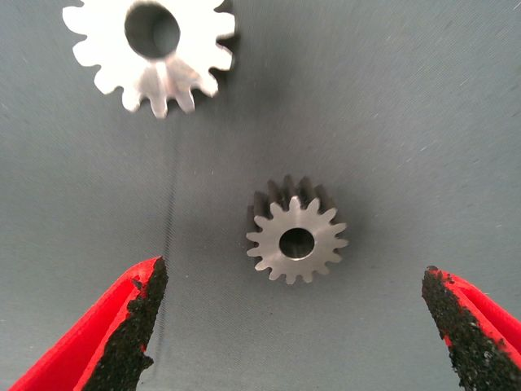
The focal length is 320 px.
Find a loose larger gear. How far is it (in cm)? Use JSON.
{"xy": [161, 72], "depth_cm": 9.9}
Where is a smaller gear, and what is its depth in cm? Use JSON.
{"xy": [273, 250], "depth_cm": 13.5}
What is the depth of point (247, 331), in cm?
19.2
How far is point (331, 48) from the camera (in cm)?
12.6
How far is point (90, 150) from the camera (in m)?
0.139
